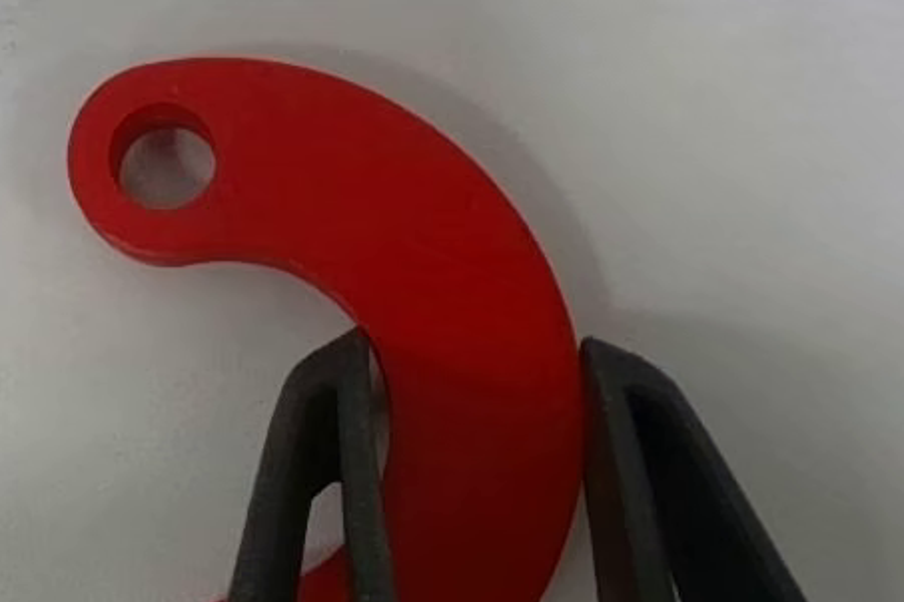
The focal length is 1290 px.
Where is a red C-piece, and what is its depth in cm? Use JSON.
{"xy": [344, 202], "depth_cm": 11.6}
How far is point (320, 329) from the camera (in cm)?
12.7
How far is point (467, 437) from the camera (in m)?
0.116
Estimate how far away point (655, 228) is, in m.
0.129
